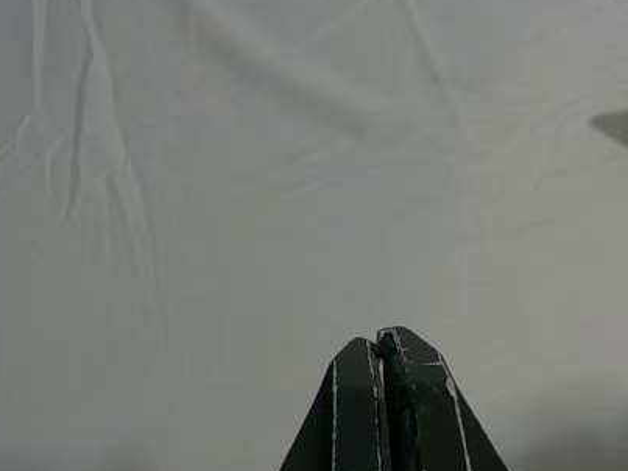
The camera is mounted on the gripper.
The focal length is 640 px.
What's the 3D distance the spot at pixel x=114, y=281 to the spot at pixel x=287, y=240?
4.7 inches.
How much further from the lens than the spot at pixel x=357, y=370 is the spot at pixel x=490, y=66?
14.3 inches.
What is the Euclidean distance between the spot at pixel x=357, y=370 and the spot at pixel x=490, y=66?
16.0 inches.
